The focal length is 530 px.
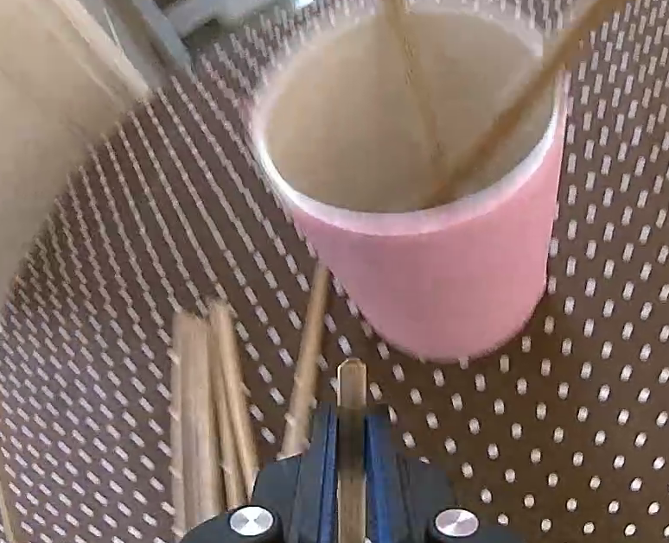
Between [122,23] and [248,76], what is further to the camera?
[122,23]

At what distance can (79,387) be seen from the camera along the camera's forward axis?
254 mm

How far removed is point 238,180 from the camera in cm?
27.1

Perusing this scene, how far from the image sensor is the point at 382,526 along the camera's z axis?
82mm

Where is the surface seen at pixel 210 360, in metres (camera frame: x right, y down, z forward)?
(-0.055, 0.039, 0.231)

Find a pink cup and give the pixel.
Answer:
[436, 261]

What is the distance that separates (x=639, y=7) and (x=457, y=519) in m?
0.30

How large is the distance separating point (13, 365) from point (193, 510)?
0.16 metres

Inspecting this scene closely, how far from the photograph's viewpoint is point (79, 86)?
36.8 centimetres

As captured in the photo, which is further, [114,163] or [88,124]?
[88,124]

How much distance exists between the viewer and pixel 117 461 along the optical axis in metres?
0.23

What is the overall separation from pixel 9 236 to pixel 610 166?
0.47 meters

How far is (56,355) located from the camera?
0.27m

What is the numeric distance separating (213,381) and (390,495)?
152 millimetres

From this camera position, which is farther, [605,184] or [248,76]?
[248,76]

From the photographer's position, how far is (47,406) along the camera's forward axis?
10.09 inches

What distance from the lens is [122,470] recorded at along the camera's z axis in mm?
225

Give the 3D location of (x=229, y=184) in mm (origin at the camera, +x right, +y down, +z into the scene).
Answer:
(-55, -46, 272)
